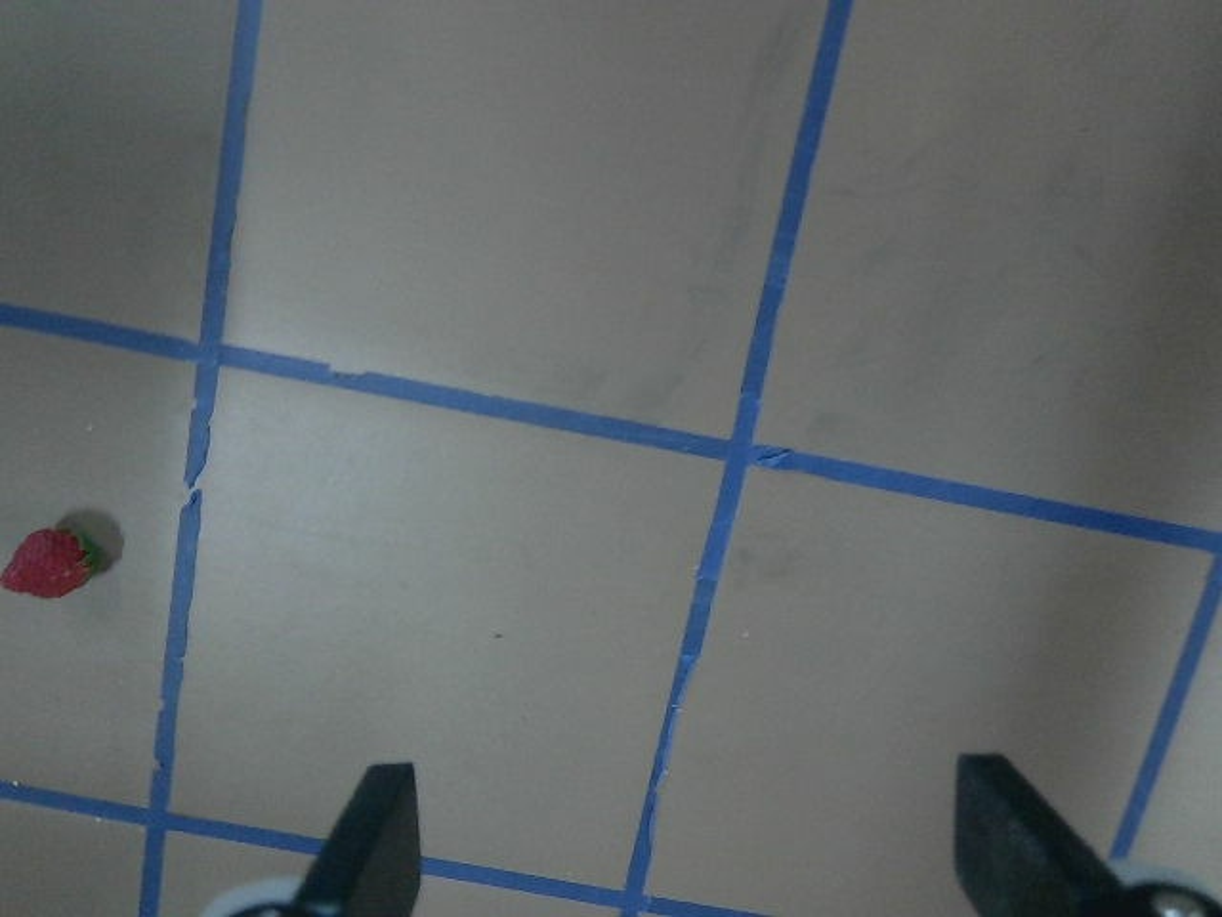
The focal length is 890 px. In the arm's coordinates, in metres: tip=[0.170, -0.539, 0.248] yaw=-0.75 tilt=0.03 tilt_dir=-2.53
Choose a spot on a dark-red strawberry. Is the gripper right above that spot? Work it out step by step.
Dark-red strawberry: at (52, 562)
Where the gripper would land: (648, 512)
Error right in the image ~ -0.267 m
Error up in the image ~ -0.011 m
Image right, in the arm's axes = (cos(yaw), sin(yaw)) = (cos(-0.75), sin(-0.75)) = (0.732, -0.682)
Image up, in the arm's axes = (-sin(yaw), cos(yaw)) = (0.682, 0.732)
Move = error right * image right + error up * image up = -0.267 * (0.732, -0.682) + (-0.011) * (0.682, 0.732) = (-0.203, 0.174) m
New position = tip + move = (0.170, -0.539) + (-0.203, 0.174) = (-0.033, -0.365) m
Distance to move = sqrt((-0.203)**2 + 0.174**2) = 0.267 m
Lined up (within 0.02 m)? 0.267 >= 0.02, so no
